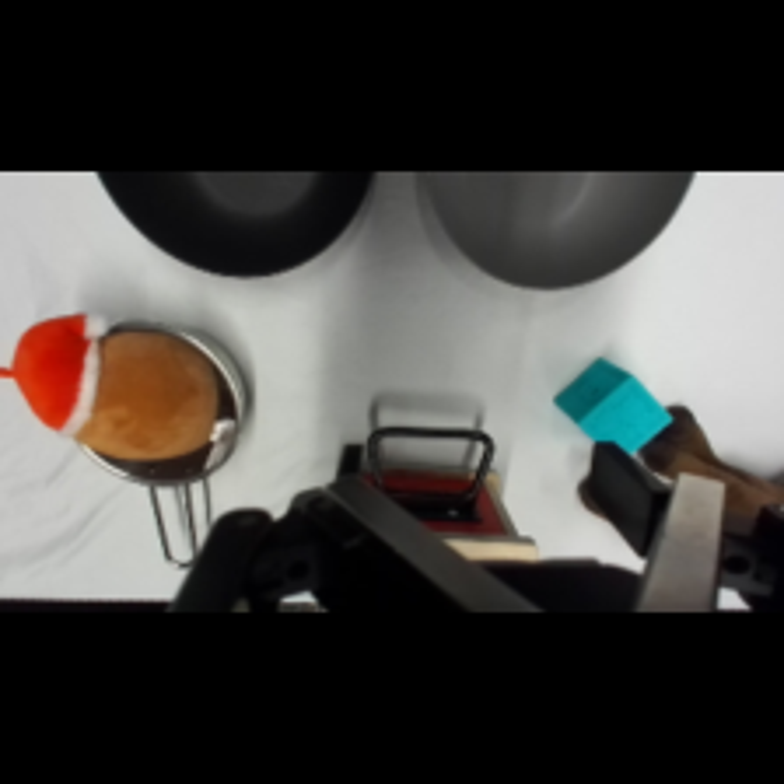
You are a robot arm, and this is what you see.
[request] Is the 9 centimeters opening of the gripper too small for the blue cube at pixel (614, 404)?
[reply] No
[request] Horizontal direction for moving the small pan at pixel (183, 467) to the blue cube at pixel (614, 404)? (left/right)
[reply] Right
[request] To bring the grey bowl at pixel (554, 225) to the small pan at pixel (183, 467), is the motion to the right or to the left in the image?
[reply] Left
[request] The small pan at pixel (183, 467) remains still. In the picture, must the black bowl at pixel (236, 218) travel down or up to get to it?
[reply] Down
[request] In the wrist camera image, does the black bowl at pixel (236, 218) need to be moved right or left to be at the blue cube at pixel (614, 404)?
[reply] Right
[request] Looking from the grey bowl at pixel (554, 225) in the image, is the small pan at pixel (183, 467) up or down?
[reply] Down
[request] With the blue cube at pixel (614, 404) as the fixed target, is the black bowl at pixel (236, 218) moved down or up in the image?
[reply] Down
